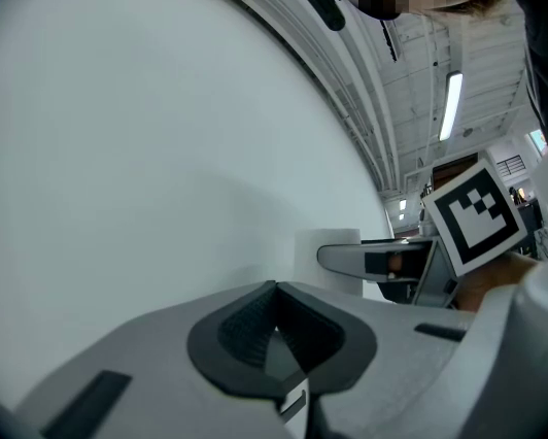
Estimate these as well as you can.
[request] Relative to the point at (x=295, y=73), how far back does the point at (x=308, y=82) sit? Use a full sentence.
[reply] Along the optical axis, the point at (x=308, y=82) is offset behind the point at (x=295, y=73) by 6in.
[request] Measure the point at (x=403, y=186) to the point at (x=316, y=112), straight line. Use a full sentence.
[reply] Measured in 3D, the distance from the point at (x=403, y=186) to the point at (x=316, y=112) is 148in.
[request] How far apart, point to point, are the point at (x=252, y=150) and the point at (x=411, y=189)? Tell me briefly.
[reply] Straight-line distance, the point at (x=252, y=150) to the point at (x=411, y=189): 183in.
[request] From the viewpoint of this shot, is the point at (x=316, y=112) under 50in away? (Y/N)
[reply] Y
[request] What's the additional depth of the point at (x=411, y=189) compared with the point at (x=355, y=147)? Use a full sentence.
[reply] Relative to the point at (x=355, y=147), the point at (x=411, y=189) is further back by 57in.
